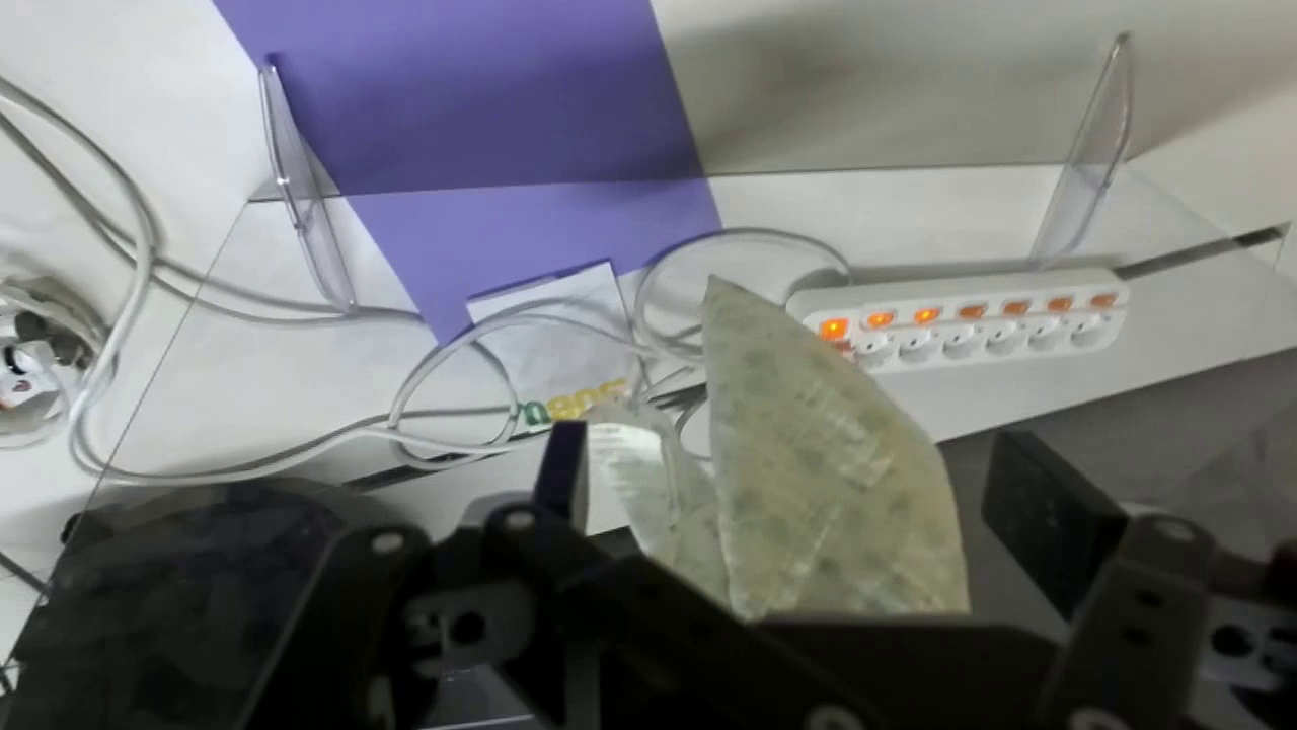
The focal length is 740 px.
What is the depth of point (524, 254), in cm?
60.3
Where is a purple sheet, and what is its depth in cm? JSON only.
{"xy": [483, 102], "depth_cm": 52.4}
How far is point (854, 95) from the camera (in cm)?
56.0
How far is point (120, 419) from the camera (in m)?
0.64
